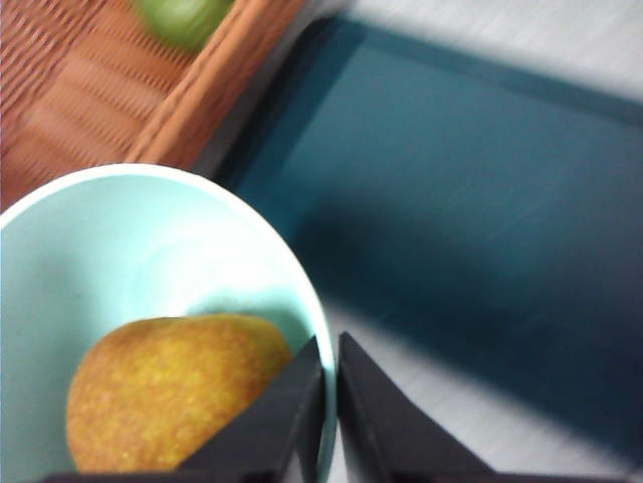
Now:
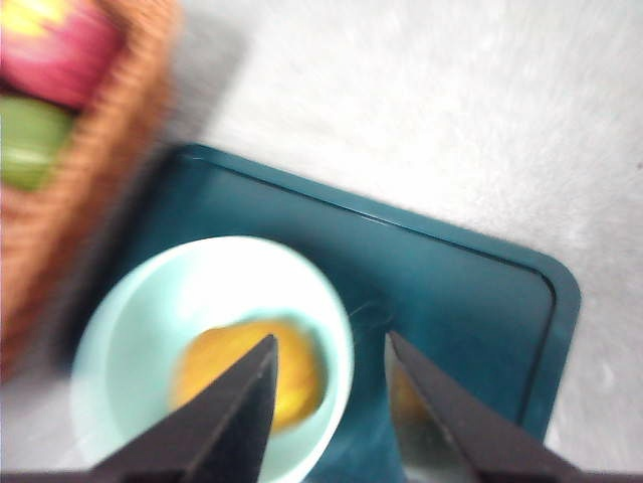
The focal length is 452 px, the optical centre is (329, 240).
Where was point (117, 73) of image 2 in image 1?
out of view
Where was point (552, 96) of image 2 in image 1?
out of view
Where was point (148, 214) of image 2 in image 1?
[287, 90]
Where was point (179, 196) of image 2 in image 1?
[319, 72]
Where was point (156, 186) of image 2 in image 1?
[295, 62]
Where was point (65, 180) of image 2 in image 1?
[226, 27]
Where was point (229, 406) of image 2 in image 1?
on the gripper
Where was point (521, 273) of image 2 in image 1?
out of view
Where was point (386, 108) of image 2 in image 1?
out of view
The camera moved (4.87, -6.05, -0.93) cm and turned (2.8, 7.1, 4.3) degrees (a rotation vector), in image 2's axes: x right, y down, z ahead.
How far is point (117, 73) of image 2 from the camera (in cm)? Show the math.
Same point in image 1: out of view, so can't triangulate
Estimated depth ≈ 28.2 cm
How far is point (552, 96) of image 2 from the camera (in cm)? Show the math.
Same point in image 1: out of view, so can't triangulate
Estimated depth ≈ 28.6 cm
